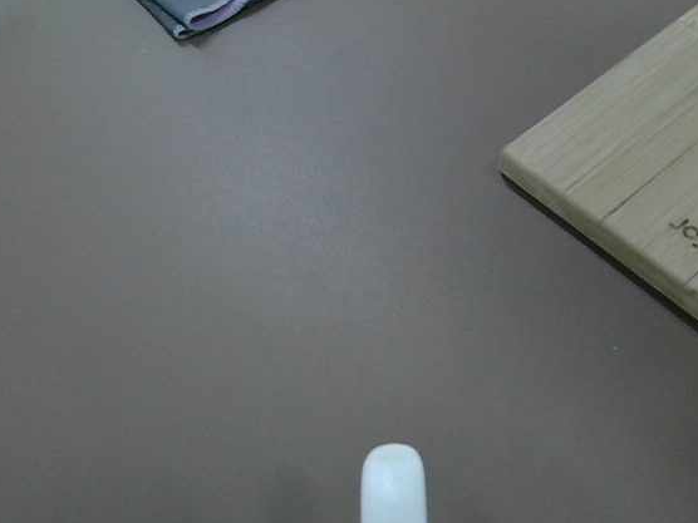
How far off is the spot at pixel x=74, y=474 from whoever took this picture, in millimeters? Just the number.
258
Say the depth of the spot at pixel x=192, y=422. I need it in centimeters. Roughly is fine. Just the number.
26
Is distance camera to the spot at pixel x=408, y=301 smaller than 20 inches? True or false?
true
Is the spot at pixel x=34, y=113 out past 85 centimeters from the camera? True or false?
false
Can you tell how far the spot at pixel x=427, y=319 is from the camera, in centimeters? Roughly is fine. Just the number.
28
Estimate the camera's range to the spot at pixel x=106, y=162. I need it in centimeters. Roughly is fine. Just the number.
36
